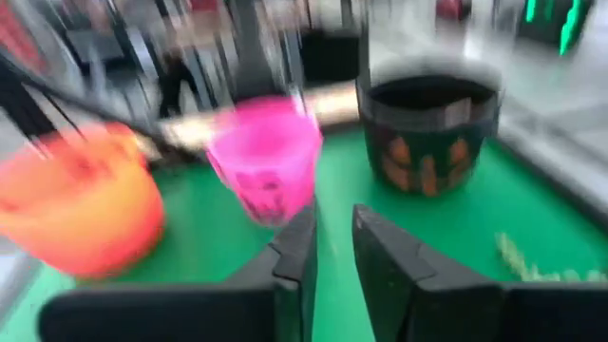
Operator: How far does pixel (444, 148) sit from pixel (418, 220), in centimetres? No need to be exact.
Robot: 10 centimeters
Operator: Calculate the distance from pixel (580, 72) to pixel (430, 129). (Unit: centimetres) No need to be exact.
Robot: 281 centimeters
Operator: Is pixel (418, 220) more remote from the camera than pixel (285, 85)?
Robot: No
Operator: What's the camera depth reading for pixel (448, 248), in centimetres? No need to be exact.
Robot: 35 centimeters
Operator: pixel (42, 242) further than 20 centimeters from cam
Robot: Yes
